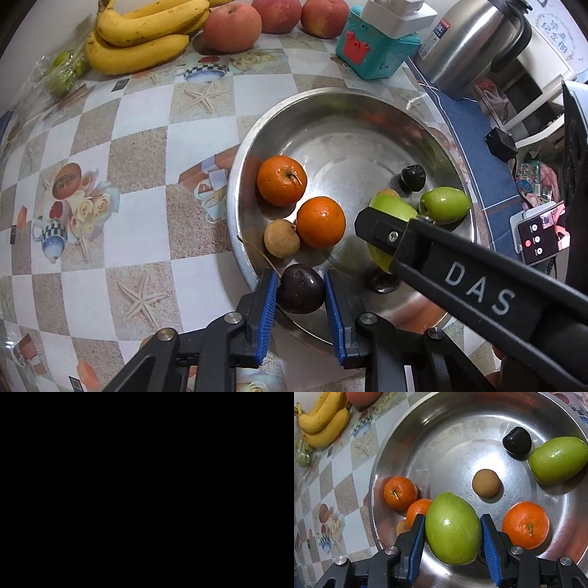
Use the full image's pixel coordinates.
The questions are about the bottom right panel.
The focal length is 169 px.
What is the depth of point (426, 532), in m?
0.104
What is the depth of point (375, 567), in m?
0.061
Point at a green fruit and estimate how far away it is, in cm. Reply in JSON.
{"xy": [453, 528], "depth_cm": 9.5}
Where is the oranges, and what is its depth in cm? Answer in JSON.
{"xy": [525, 524], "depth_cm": 11.1}
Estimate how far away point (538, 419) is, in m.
0.143
